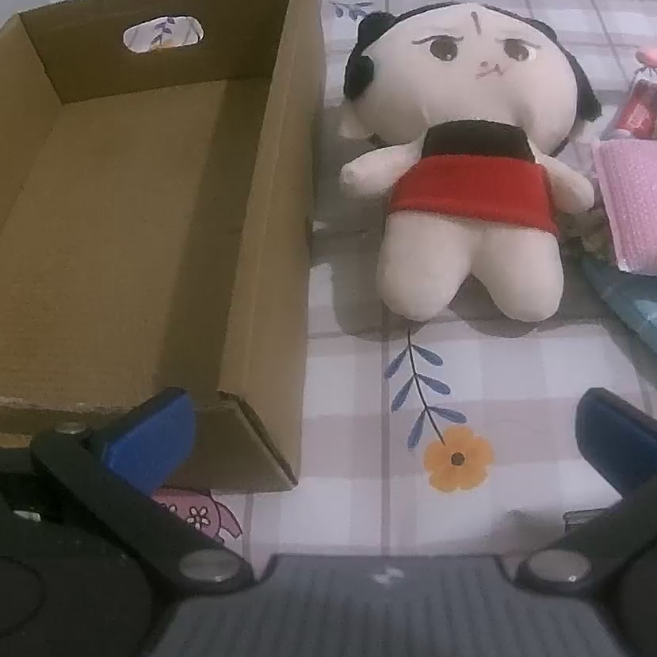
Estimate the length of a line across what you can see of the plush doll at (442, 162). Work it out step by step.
Physical span ≈ 12.2 cm
Edge pixels: (353, 160), (567, 165)
Apparent span = √((567 - 353)² + (165 - 160)²) = 214 px
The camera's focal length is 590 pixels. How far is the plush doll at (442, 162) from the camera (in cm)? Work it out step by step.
Distance = focal length · physical span / apparent span = 590 · 12.2 / 214 = 33.6 cm
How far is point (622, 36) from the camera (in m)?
0.519
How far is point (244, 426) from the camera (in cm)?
21.6
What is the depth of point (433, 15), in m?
0.355
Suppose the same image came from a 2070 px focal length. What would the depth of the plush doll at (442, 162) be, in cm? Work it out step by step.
Distance = focal length · physical span / apparent span = 2070 · 12.2 / 214 = 118.0 cm
